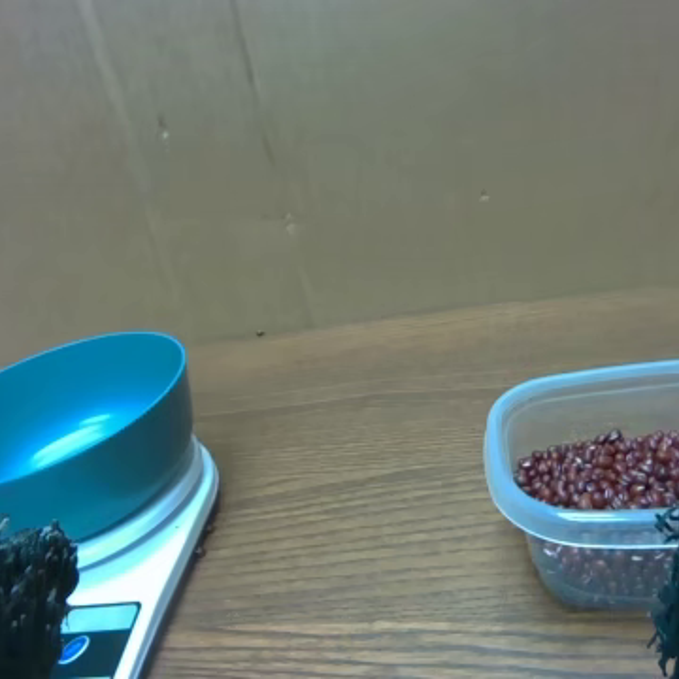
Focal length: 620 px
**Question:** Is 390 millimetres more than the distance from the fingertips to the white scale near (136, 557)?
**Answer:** yep

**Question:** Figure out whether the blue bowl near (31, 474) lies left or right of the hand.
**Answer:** left

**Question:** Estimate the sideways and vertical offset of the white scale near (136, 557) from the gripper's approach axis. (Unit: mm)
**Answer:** left 136 millimetres / down 185 millimetres

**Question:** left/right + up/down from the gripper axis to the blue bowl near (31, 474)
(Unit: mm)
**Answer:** left 169 millimetres / down 113 millimetres

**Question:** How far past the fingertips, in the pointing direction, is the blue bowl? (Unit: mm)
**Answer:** ~168 millimetres

